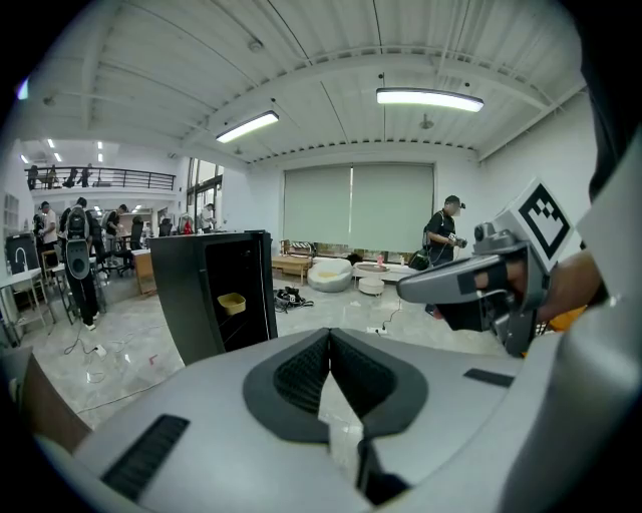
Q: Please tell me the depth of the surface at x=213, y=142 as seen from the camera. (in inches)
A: Around 91.3 in.
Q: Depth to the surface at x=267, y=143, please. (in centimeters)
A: Around 273.6 cm.
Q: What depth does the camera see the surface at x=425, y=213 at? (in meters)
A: Around 2.801 m.
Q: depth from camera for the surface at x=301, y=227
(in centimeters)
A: Around 368.1 cm.
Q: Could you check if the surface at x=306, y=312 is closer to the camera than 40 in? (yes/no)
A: No.
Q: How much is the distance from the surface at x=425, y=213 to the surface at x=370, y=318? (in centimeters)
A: Around 250.5 cm.
